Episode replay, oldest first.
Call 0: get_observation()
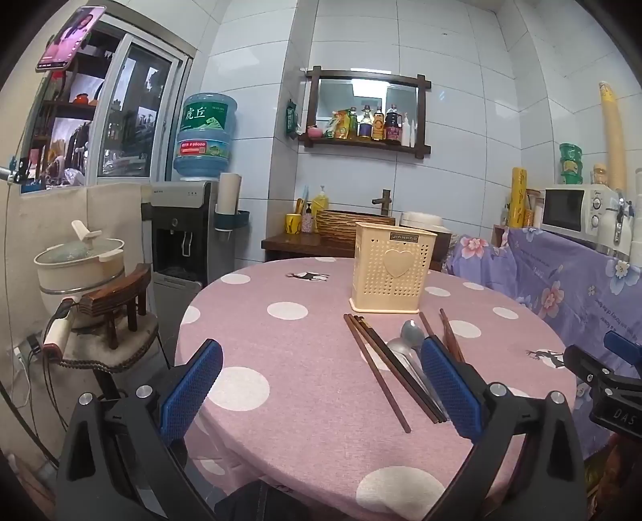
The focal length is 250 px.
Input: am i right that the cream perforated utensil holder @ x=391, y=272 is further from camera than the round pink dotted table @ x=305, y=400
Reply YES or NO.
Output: YES
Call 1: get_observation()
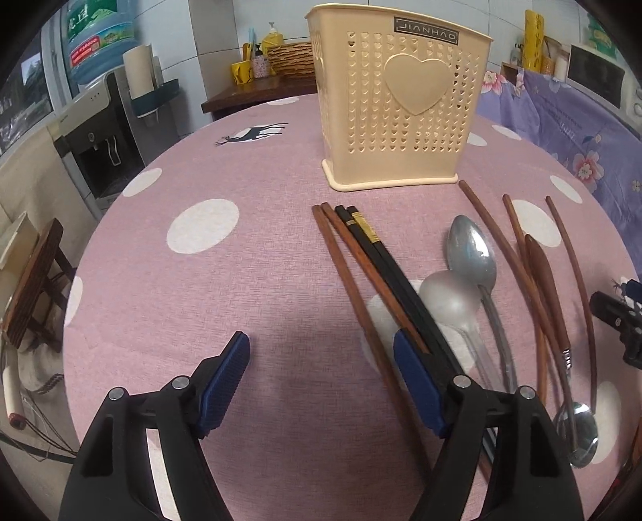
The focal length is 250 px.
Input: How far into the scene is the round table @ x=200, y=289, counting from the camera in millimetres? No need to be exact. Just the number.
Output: 152
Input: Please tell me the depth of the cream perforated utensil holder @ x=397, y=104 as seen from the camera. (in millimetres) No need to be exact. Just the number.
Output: 146
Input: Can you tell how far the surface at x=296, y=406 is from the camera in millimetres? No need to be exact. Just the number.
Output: 106
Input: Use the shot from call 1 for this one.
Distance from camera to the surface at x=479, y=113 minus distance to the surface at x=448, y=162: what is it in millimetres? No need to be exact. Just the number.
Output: 335
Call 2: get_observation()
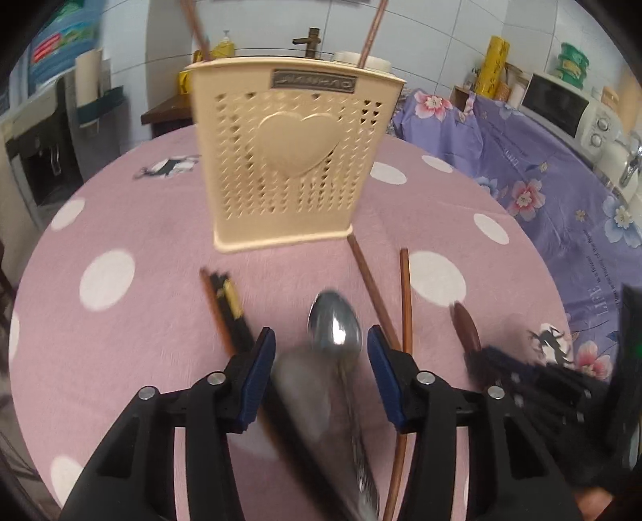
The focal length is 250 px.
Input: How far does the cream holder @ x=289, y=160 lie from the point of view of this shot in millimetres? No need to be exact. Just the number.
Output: 157
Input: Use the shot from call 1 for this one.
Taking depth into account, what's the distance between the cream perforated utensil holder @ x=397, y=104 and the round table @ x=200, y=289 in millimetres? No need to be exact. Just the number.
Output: 193
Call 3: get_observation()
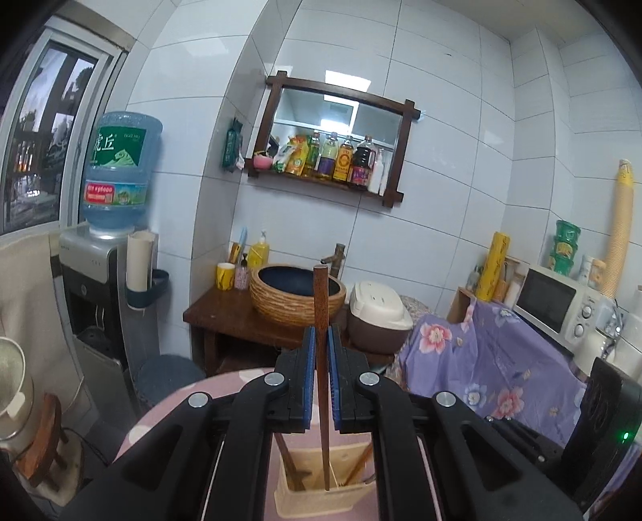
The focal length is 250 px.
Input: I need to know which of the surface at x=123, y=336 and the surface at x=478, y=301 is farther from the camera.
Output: surface at x=478, y=301
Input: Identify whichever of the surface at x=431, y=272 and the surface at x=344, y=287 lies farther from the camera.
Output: surface at x=431, y=272
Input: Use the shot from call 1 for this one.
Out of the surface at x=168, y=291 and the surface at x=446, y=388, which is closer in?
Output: surface at x=446, y=388
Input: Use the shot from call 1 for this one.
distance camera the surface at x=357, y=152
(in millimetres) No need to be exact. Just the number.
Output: 178
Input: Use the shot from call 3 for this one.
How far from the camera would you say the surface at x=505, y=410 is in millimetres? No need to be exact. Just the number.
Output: 614
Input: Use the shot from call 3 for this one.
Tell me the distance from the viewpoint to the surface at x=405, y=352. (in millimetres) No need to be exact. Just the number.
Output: 854
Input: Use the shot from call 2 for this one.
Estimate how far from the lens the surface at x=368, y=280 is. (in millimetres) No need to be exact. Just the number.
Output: 207
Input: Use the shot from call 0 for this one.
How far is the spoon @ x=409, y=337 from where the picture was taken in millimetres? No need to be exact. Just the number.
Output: 338
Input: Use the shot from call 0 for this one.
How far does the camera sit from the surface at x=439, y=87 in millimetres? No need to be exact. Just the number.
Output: 1115
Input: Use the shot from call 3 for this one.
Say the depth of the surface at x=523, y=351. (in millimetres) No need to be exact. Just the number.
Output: 683
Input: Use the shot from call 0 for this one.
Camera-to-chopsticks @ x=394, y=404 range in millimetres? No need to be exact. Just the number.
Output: 220
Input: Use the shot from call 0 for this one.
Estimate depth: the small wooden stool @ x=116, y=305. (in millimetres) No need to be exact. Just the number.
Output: 350
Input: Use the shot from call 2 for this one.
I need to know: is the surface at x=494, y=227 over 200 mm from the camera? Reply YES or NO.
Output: YES
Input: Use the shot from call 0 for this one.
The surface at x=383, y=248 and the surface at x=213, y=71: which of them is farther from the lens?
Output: surface at x=213, y=71
